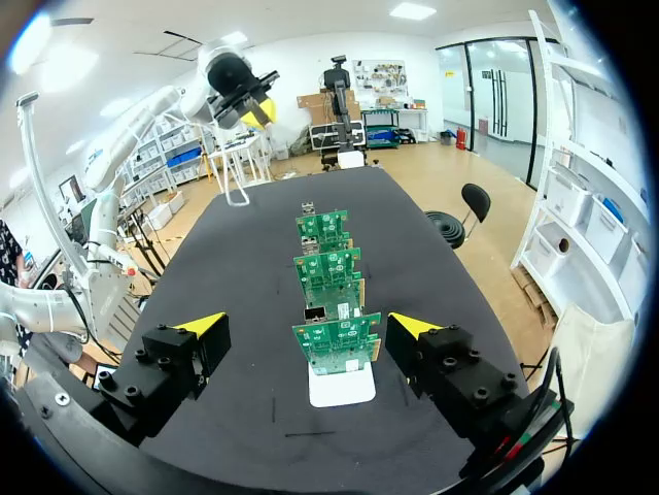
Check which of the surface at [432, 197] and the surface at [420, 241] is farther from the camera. The surface at [432, 197] is the more distant one.
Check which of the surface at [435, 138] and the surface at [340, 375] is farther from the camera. The surface at [435, 138] is the more distant one.
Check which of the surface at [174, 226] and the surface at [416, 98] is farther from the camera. The surface at [416, 98] is the more distant one.
